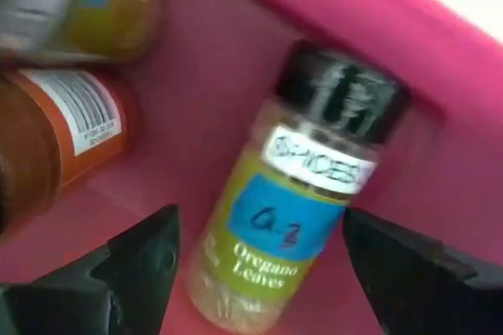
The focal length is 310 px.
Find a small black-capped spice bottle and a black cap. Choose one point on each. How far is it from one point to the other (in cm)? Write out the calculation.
Small black-capped spice bottle: pixel (333, 110), depth ≈ 9.1 cm
Black cap: pixel (348, 97), depth ≈ 9.0 cm
Difference across the image ≈ 0.5 cm
Depth difference = 9.1 - 9.0 = 0.1 cm
Distance = √(difference across the image² + depth difference²) = √(0.5² + 0.1²) = 0.5 cm
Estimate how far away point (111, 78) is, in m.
0.11
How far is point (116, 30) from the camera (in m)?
0.10
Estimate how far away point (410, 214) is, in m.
0.12
